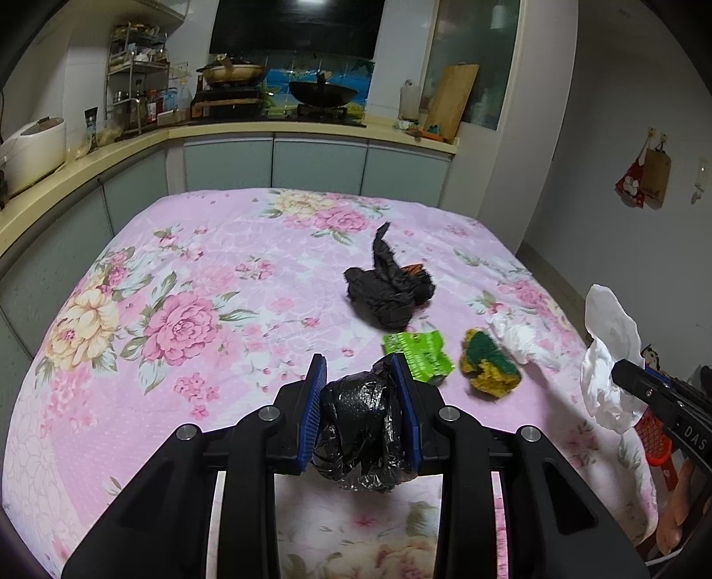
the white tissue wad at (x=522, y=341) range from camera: 229 mm
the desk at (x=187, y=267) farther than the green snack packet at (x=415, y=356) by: 66 mm
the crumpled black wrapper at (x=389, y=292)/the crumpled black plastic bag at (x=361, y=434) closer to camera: the crumpled black plastic bag
